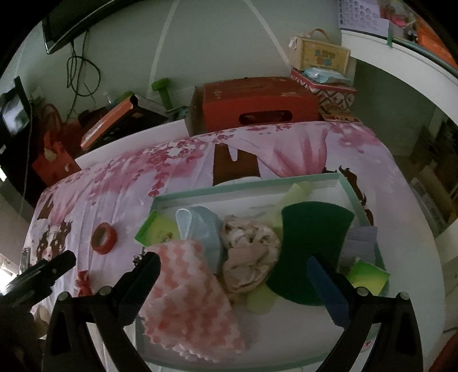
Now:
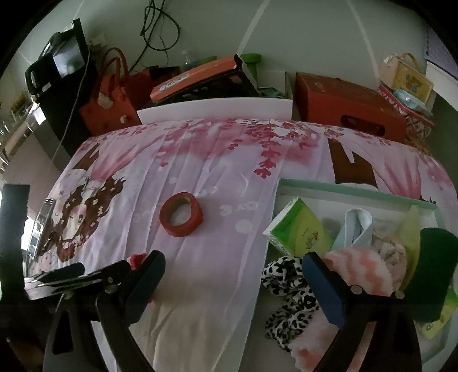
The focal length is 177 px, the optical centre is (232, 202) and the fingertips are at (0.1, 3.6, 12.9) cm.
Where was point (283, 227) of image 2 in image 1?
[141, 234]
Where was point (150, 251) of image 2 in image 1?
[90, 267]
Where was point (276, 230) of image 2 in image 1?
[137, 237]
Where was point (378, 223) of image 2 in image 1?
[257, 211]
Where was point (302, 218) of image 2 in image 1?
[156, 225]
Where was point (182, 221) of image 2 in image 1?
[103, 243]
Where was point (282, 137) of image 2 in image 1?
[173, 157]
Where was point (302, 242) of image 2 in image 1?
[157, 242]
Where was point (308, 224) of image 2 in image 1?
[161, 228]
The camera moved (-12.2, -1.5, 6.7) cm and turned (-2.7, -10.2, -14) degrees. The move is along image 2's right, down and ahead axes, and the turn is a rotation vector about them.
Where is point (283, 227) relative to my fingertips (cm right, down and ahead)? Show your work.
Same point in image 1: (141, 234)
Lens distortion: too large to triangulate
Estimated depth: about 14.3 cm
Right of the camera: about 4.3 cm
Down from the camera: about 2.1 cm
Offset = (right, down, depth) - fingertips = (4.3, 2.1, 14.3) - (0.1, 3.6, 12.9) = (4.2, -1.5, 1.4) cm
If I closed now, would that point be between the fingertips? no
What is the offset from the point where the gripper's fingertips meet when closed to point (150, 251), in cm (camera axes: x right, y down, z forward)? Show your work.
Same point in image 1: (90, 267)
Lens distortion: too large to triangulate
Estimated depth: about 19.5 cm
Right of the camera: about -10.1 cm
Down from the camera: about 6.0 cm
Offset = (right, down, depth) - fingertips = (-10.1, 6.0, 19.5) - (0.1, 3.6, 12.9) = (-10.2, 2.4, 6.6) cm
If I closed now, would that point be between the fingertips? no
